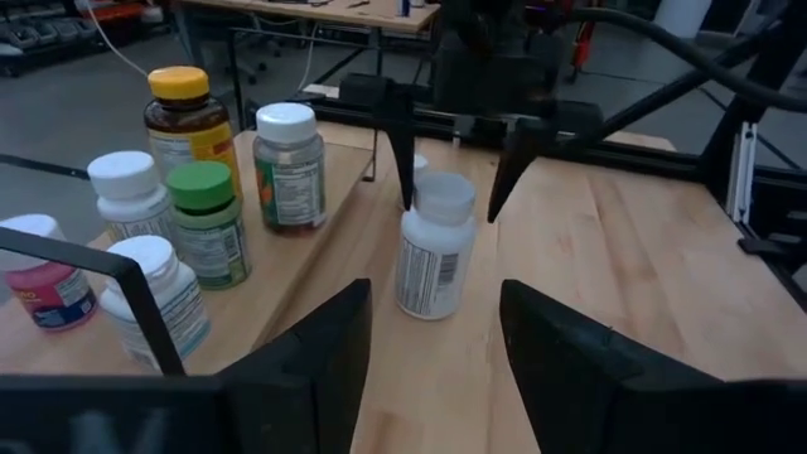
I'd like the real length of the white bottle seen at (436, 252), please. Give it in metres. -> 0.141
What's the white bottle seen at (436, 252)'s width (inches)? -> 2.4
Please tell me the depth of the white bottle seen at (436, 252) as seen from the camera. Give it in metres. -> 0.327
